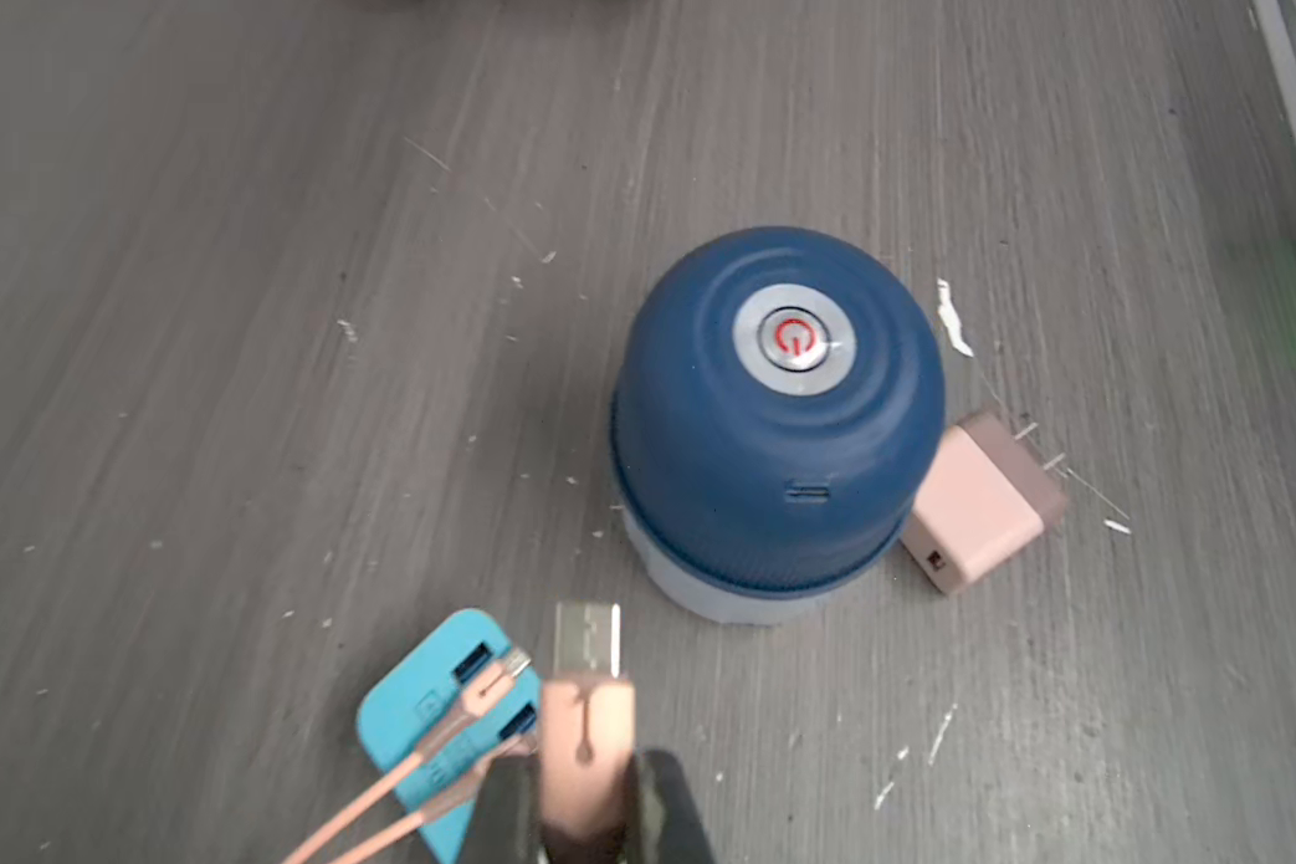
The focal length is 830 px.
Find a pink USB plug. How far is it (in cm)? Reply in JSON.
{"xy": [988, 502], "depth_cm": 27.4}
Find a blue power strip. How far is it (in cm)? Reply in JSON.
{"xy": [466, 643], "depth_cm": 25.2}
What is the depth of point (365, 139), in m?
0.397
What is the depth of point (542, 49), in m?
0.423
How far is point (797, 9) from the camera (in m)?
0.432
